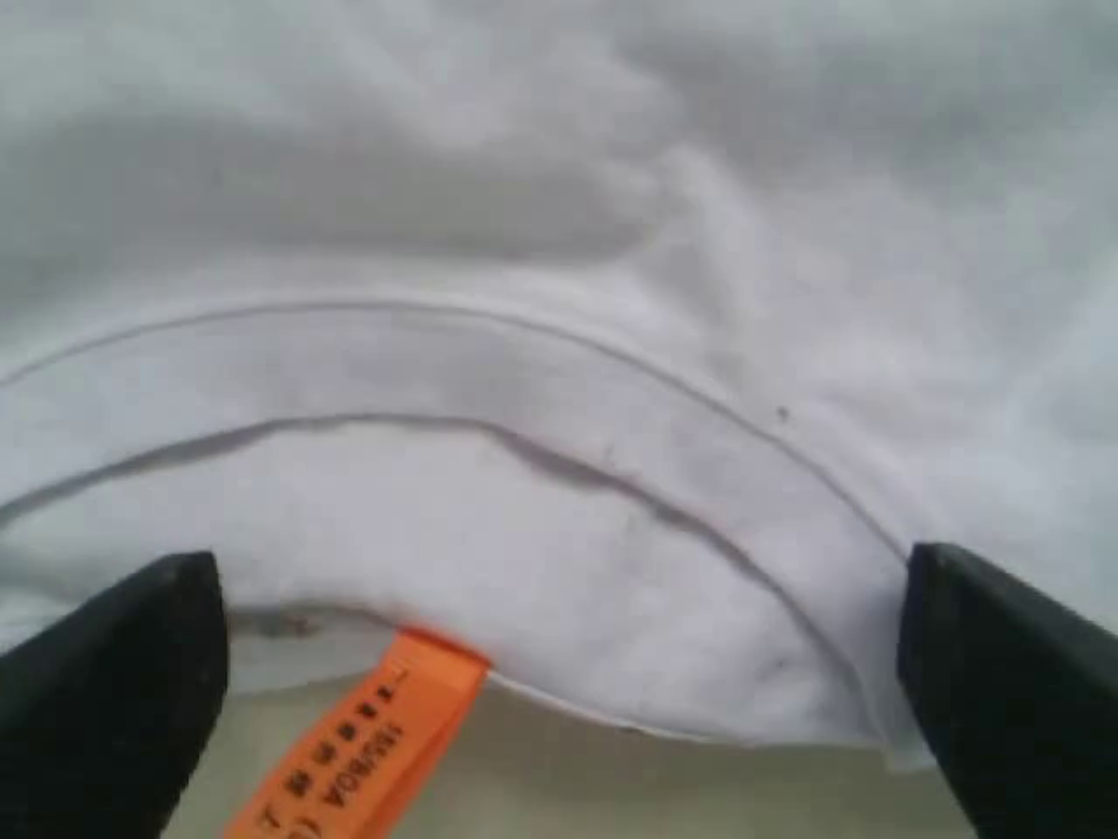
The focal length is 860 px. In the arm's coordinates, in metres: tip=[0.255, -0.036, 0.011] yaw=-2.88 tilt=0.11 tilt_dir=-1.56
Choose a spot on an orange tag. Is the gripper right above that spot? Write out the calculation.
Orange tag: at (351, 776)
Going straight down, the gripper lands at: (565, 574)
Offset right in the image ≈ -0.028 m
Offset up in the image ≈ -0.014 m
Image right, in the arm's axes = (cos(yaw), sin(yaw)) = (cos(-2.88), sin(-2.88)) = (-0.966, -0.259)
Image up, in the arm's axes = (-sin(yaw), cos(yaw)) = (0.259, -0.966)
Move = offset right · image right + offset up · image up = -0.028 · (-0.966, -0.259) + (-0.014) · (0.259, -0.966) = (0.023, 0.021) m
Target = tip + move = (0.255, -0.036) + (0.023, 0.021) = (0.278, -0.015) m
Distance to move = √(0.023² + 0.021²) = 0.031 m
Lined up (within 0.02 m)? 0.031 ≥ 0.02, so no
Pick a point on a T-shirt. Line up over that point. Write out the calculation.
T-shirt: at (580, 339)
Going straight down, the gripper lands at: (565, 574)
Offset right in the image ≈ 0.003 m
Offset up in the image ≈ 0.033 m
Image right, in the arm's axes = (cos(yaw), sin(yaw)) = (cos(-2.88), sin(-2.88)) = (-0.966, -0.259)
Image up, in the arm's axes = (-sin(yaw), cos(yaw)) = (0.259, -0.966)
Move = offset right · image right + offset up · image up = 0.003 · (-0.966, -0.259) + 0.033 · (0.259, -0.966) = (0.006, -0.033) m
Target = tip + move = (0.255, -0.036) + (0.006, -0.033) = (0.261, -0.069) m
Distance to move = √(0.006² + (-0.033)²) = 0.034 m
Lined up before the move (within 0.02 m)? 0.034 ≥ 0.02, so no
